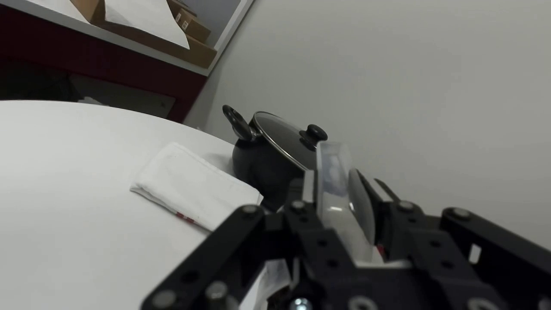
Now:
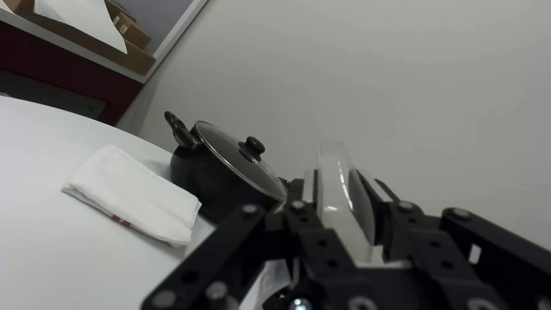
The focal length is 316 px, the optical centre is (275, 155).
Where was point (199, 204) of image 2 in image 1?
[261, 197]
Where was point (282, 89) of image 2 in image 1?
[345, 70]
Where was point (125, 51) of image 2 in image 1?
[187, 47]
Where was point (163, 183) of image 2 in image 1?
[225, 177]
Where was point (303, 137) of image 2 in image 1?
[370, 120]
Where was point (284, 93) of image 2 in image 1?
[347, 73]
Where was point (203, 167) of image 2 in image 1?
[262, 160]
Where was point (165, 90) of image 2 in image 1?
[227, 81]
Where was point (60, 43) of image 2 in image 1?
[130, 46]
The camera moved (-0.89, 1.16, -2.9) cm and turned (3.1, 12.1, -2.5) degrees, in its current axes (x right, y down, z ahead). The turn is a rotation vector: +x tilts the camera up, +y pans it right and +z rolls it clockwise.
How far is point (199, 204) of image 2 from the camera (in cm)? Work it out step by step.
Match in image 1: (261, 197)
Lens distortion: small
With the camera's turn undone = (261, 197) rotated by (-3.1, -12.1, 2.5) degrees = (190, 214)
Disparity in y = 214 - 204 = 10 px
Pixels from centre = 214 - 155 = 59 px
Depth = (focal length × move down - pixels from centre × move ahead) / disparity = (316 × 1.16 - 59 × (-2.9)) / 10 = (366.56 - (-171.1)) / 10 = 537.66 / 10 = 53.8 cm
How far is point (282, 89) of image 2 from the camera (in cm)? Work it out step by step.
Match in image 1: (345, 70)
Lens distortion: small
With the camera's turn undone = (345, 70) rotated by (-3.1, -12.1, 2.5) degrees = (280, 92)
Disparity in y = 92 - 89 = 3 px, too small to triangulate
Depth by eye ≈ 101.7 cm
